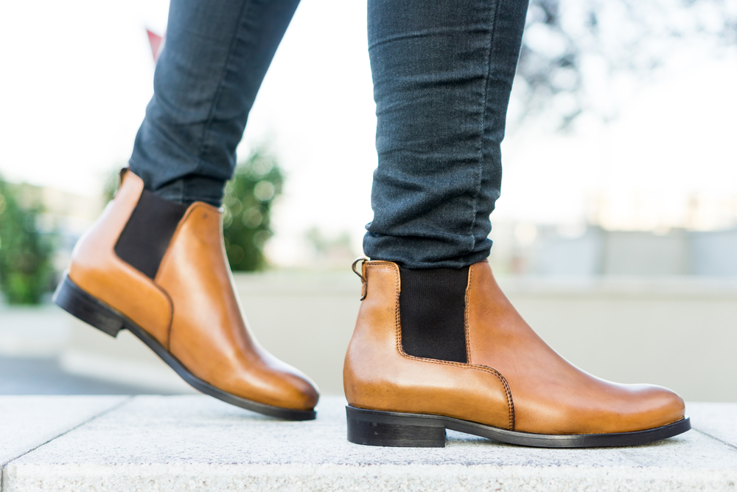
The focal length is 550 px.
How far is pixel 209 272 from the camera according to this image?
92 centimetres

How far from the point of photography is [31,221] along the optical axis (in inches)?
404

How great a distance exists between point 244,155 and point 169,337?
5404 millimetres

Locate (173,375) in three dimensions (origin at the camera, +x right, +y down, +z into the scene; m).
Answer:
(-1.56, 1.03, 4.39)

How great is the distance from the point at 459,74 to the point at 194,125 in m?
0.46

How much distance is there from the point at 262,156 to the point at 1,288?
25.1ft

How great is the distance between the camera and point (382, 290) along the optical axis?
2.46 ft

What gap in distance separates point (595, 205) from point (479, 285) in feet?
17.6

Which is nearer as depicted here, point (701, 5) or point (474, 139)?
point (474, 139)

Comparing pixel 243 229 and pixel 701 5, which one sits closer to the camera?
pixel 701 5

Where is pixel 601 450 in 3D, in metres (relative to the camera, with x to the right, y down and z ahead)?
(0.30, 0.26, 0.70)

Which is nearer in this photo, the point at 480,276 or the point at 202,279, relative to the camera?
the point at 480,276

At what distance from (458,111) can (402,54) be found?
10cm

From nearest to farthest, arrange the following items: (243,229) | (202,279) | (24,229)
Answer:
1. (202,279)
2. (243,229)
3. (24,229)

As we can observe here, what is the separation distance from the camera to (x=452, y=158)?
692 mm

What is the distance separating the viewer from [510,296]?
141 inches

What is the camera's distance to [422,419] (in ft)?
2.33

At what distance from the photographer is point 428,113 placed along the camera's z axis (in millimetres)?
692

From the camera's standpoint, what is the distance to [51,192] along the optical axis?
1062cm

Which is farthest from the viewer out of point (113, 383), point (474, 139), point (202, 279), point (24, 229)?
point (24, 229)

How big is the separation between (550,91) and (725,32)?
4.91 ft

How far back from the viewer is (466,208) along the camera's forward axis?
70cm

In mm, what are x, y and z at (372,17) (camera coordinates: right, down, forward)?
(5, -299, 718)
